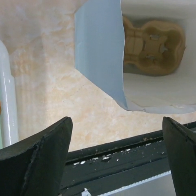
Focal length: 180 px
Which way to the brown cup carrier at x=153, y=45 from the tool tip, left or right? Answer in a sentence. It's right for the brown cup carrier at x=153, y=45.
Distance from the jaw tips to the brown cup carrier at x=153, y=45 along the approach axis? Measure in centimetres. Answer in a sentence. That'd be 26 centimeters.
